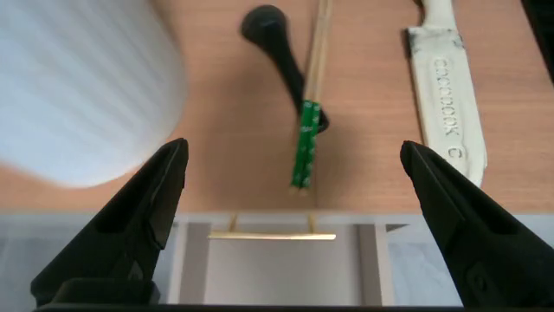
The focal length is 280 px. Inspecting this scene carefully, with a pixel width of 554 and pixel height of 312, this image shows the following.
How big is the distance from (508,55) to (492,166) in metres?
0.105

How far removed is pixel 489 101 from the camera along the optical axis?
222 millimetres

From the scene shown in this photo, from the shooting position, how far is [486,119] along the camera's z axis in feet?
0.713

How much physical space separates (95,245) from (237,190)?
5.53 inches

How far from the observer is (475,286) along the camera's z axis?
8.0 centimetres

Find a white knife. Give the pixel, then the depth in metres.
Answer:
(447, 87), 0.218 metres

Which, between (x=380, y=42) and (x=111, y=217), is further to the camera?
(x=380, y=42)

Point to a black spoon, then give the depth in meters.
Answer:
(279,52), 0.244 meters

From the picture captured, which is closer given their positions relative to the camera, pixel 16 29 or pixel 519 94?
pixel 16 29

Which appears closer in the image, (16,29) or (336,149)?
(16,29)

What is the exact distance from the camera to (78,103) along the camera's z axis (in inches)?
6.19

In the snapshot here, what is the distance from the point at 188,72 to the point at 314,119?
124 millimetres

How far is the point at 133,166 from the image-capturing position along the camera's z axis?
222 mm

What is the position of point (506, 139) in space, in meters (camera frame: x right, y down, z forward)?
(0.173, -0.012, 0.211)

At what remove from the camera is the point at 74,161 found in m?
0.181

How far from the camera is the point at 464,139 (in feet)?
0.668

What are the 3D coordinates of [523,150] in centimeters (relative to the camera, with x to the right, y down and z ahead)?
(18.2, -0.3, 20.7)

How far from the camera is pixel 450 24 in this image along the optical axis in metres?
0.241

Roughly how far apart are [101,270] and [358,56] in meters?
0.242
